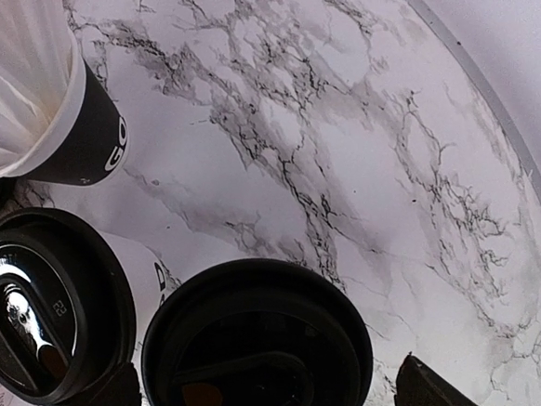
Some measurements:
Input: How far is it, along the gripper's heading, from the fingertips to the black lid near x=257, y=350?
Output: 8mm
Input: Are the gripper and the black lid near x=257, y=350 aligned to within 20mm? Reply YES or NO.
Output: YES
